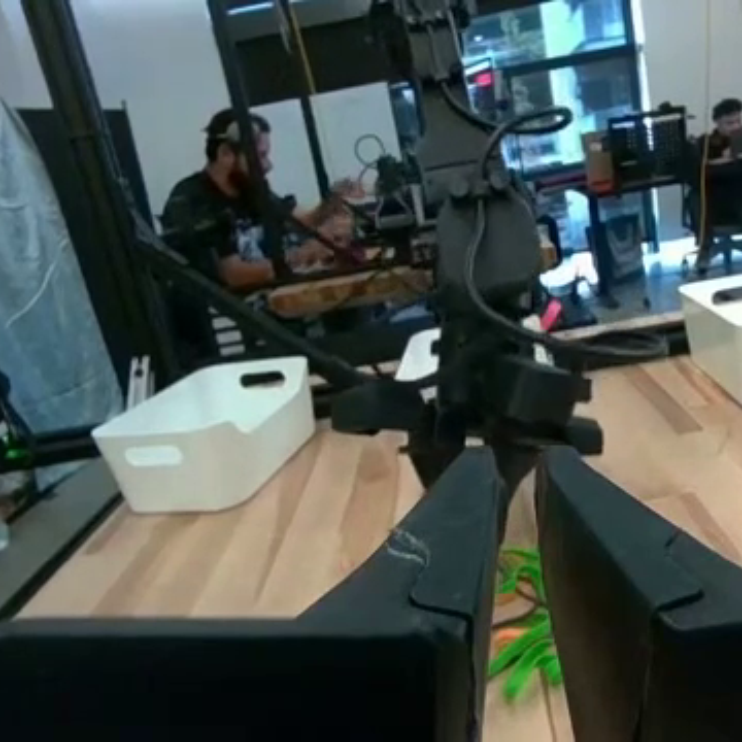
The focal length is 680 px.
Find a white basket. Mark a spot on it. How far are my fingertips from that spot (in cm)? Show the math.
Where the fingertips would meet: pixel (529, 487), depth ~ 10.9 cm
White basket: pixel (203, 442), depth ~ 56.7 cm
Ahead = object depth - fingertip depth = 56.7 - 10.9 = 45.8 cm
Right of the fingertips ~ -23.1 cm
Down from the fingertips ~ 4.0 cm
Total distance = sqrt(ahead**2 + right**2 + down**2) = sqrt(45.8**2 + (-23.1)**2 + 4.0**2) = 51.5 cm
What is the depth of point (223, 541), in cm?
53.5
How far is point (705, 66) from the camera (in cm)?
379.6
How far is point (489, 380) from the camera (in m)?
0.388
